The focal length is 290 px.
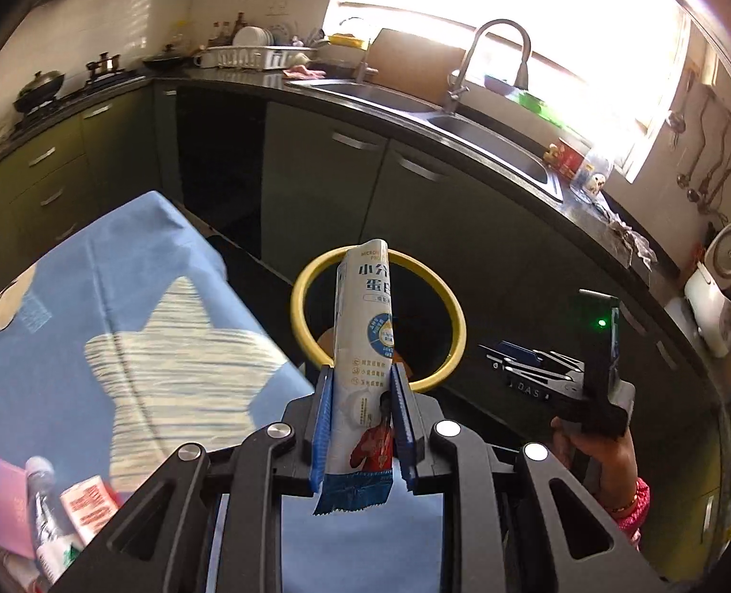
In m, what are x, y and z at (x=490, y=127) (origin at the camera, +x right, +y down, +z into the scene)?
(0.449, -0.604, 0.854)

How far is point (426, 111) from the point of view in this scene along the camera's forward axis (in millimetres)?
793

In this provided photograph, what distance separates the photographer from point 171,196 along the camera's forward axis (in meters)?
1.302

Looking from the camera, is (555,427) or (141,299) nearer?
(555,427)

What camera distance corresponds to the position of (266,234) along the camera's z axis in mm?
1040

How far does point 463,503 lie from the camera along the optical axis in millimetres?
48

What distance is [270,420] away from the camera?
0.688ft

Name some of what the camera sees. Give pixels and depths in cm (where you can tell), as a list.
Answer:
- plastic bottle [46,514]
- yellow-rimmed bin [449,307]: 41.3 cm
- purple box [1,500]
- blue tablecloth [122,295]: 23.6 cm

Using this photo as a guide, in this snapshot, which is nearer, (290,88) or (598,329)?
(598,329)

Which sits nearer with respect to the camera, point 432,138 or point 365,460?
point 365,460

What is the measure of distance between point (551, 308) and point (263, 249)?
1014 millimetres

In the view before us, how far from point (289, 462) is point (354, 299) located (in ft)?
0.256

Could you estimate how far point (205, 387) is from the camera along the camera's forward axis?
211mm

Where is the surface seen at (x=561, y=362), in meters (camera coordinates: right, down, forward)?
(0.206, 0.067, 0.253)

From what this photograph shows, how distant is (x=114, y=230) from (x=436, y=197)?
0.607 metres

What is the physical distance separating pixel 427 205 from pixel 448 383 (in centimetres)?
64.5

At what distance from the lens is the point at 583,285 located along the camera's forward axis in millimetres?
523

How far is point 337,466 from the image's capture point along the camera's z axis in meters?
0.096
